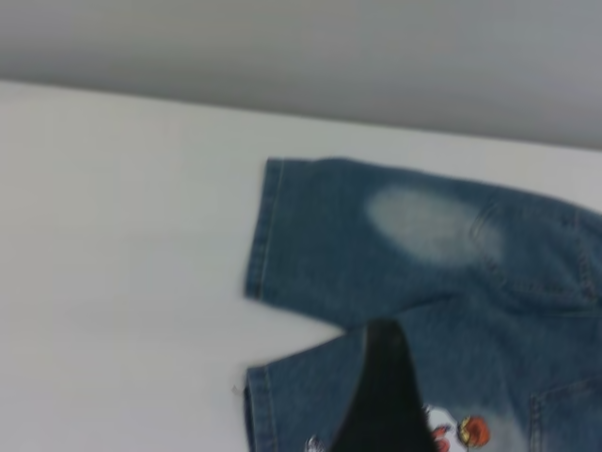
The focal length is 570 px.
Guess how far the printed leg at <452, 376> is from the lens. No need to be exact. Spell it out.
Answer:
Five hundred thirty millimetres
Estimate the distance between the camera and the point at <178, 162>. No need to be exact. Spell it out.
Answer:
Six hundred thirty-seven millimetres
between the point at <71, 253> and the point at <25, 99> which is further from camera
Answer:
The point at <25, 99>
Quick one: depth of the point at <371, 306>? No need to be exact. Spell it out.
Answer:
Five hundred sixty-two millimetres
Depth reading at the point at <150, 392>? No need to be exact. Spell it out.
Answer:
Four hundred eighty-six millimetres
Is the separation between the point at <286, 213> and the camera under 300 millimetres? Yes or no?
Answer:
No
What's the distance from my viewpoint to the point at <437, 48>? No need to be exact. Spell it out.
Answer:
Seven hundred six millimetres
